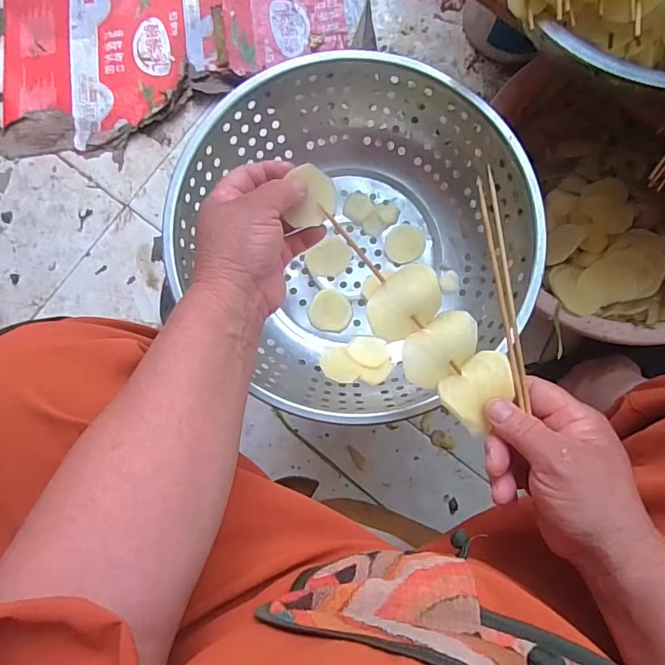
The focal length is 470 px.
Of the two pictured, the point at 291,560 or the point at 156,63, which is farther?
the point at 156,63

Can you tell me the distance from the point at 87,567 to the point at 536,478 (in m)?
0.248

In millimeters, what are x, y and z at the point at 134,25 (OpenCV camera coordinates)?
(-335, -518, 795)

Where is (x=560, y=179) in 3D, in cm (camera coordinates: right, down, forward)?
(30.1, -20.1, 62.0)

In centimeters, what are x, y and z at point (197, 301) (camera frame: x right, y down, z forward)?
(-8.4, -2.0, 29.4)

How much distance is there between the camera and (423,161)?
1.646 ft

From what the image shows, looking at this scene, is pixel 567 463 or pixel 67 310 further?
pixel 67 310

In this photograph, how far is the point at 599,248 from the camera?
58.3 cm

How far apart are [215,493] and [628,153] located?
0.662 meters

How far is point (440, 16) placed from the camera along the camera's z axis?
2.513 feet

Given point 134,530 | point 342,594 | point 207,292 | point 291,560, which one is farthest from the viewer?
point 291,560

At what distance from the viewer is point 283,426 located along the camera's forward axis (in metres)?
0.714

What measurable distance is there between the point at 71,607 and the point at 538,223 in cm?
42.4

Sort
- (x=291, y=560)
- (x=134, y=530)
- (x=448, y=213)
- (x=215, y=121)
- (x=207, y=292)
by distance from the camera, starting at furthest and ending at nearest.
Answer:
(x=448, y=213) > (x=215, y=121) > (x=291, y=560) > (x=207, y=292) > (x=134, y=530)

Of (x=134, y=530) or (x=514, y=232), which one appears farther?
(x=514, y=232)

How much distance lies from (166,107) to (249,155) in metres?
0.386

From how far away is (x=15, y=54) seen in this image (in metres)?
0.798

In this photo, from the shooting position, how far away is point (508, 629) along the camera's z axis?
0.257 metres

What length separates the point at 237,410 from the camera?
29.8cm

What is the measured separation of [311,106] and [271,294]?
0.798 ft

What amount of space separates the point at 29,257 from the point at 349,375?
0.610 metres

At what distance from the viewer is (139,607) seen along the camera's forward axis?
8.80 inches

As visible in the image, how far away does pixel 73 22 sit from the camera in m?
0.798
